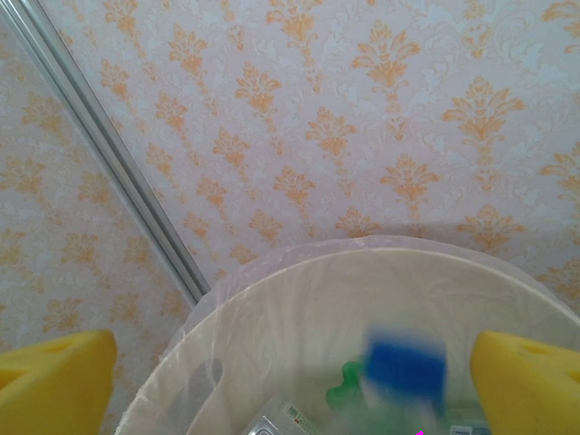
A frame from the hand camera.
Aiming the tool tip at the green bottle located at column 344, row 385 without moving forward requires 4.4 cm right and 19.6 cm down.
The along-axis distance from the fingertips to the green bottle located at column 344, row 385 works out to 14.3 cm.
